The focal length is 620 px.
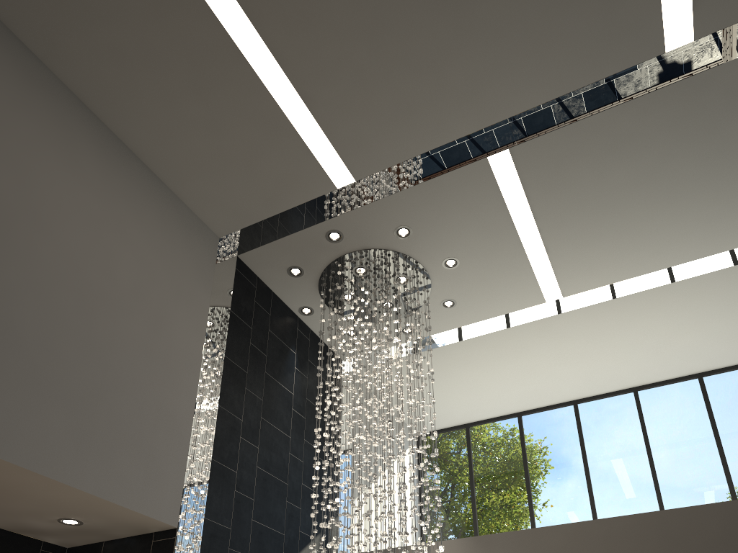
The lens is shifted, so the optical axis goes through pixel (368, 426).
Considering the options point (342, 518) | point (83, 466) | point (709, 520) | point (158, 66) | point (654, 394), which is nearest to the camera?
point (83, 466)

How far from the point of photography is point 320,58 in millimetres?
4788

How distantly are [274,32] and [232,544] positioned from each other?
4.17m

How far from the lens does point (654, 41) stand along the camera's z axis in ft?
15.3

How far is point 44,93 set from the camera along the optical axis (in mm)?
4759

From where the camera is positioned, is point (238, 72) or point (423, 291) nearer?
point (238, 72)

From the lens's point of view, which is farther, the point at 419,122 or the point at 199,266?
the point at 199,266

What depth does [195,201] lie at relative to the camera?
238 inches

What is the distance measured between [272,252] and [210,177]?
3.57 feet

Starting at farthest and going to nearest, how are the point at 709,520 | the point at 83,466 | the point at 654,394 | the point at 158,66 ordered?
the point at 654,394 → the point at 709,520 → the point at 158,66 → the point at 83,466

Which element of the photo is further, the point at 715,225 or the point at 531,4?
the point at 715,225

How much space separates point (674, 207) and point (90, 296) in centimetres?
544

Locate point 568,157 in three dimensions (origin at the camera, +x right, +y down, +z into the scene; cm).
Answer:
(180, -242, 559)

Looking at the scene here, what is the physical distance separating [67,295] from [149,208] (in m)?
1.46

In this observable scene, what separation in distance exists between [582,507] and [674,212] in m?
4.25

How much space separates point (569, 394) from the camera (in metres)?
9.43

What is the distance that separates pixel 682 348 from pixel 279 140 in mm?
5919

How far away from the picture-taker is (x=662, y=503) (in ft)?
27.5

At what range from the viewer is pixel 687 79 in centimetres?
494

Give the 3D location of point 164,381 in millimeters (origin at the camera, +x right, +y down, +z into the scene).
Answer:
(-1740, -372, 5291)

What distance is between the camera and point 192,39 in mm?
4653

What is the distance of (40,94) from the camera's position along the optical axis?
4.73m

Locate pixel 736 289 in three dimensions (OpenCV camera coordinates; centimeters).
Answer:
(428, -158, 724)
